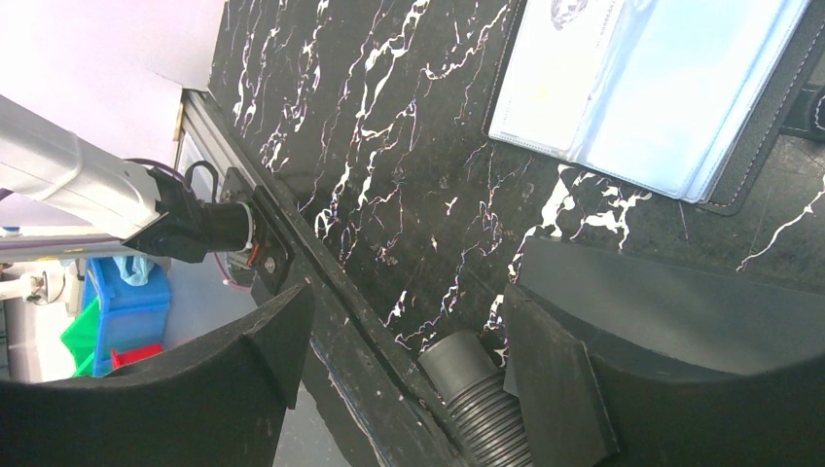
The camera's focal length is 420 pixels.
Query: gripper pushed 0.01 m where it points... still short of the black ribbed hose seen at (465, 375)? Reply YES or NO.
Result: YES
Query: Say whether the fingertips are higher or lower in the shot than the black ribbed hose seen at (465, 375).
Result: higher
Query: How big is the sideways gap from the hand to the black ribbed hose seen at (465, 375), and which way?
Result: 0.036 m right
